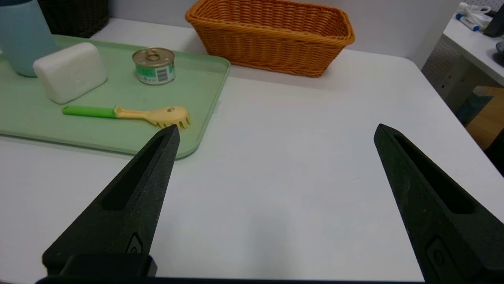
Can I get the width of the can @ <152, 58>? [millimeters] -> I'd say 57 millimeters.
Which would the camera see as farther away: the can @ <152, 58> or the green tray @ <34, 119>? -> The farther one is the can.
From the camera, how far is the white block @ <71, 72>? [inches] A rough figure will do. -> Estimated at 14 inches.
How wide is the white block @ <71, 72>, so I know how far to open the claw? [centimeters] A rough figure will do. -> It's about 8 centimeters across.
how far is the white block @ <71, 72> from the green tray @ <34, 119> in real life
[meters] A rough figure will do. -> About 0.08 meters.
